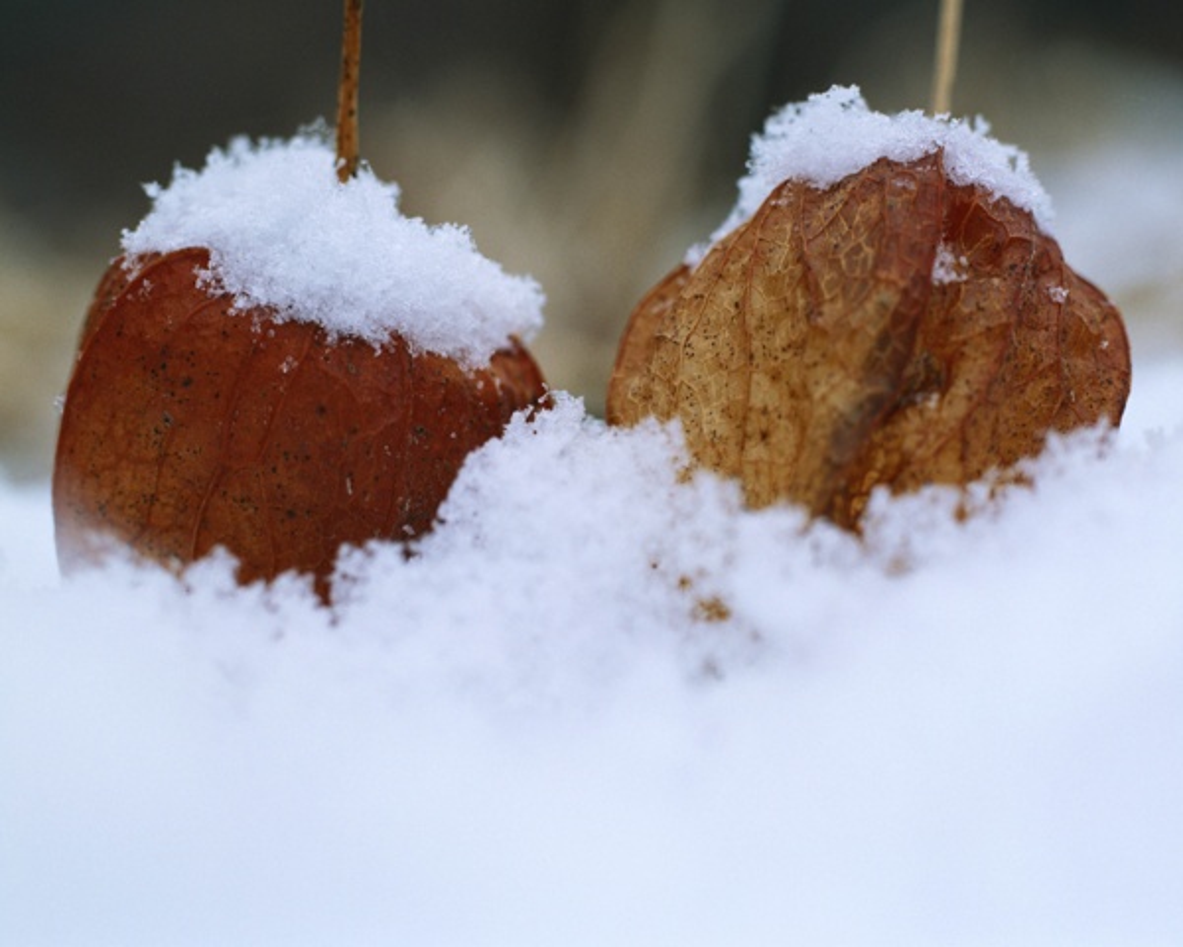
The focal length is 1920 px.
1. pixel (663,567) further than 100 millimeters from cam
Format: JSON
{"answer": true}
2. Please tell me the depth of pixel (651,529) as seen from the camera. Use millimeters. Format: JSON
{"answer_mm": 160}
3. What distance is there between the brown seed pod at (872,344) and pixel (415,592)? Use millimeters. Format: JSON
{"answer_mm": 43}
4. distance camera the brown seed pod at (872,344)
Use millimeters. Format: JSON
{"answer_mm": 153}
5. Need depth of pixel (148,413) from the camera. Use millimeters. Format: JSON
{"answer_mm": 169}
